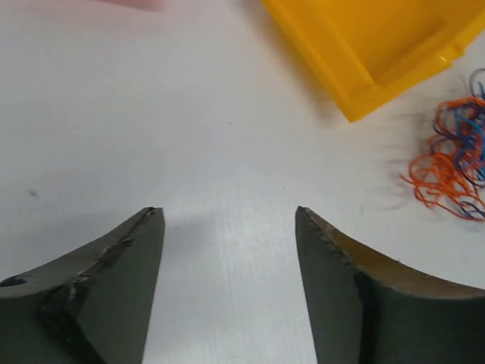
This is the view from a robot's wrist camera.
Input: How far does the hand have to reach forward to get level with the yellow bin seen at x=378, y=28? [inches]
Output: It's 8.1 inches.
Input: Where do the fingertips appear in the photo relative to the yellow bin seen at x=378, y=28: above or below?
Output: In the photo, the fingertips are below the yellow bin seen at x=378, y=28.
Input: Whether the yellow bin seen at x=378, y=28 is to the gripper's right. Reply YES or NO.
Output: YES
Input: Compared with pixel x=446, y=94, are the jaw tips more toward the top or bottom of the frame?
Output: The jaw tips are nearer the bottom of the frame than pixel x=446, y=94.
